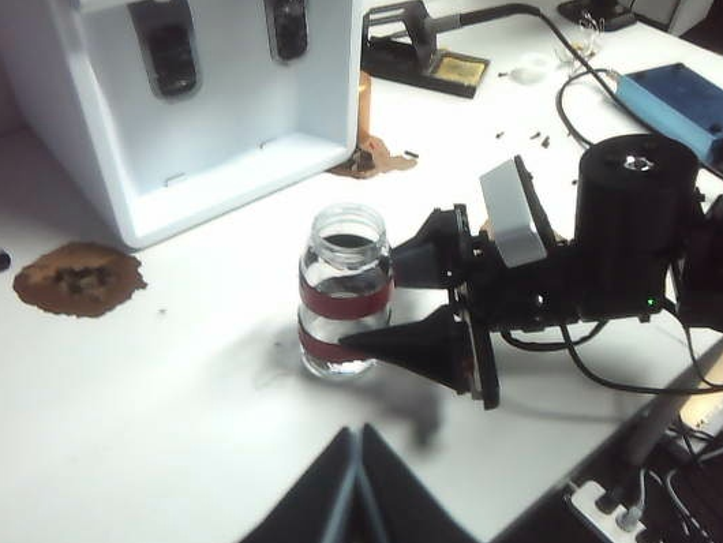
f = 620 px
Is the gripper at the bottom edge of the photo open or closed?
Closed, or nearly closed
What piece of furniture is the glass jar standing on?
A white table
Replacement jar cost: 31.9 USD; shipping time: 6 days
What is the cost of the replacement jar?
31.9 USD
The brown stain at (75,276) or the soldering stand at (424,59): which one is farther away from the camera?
soldering stand
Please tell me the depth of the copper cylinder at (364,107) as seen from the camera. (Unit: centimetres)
65.6
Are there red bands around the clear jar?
Yes, the clear jar has red bands around it.
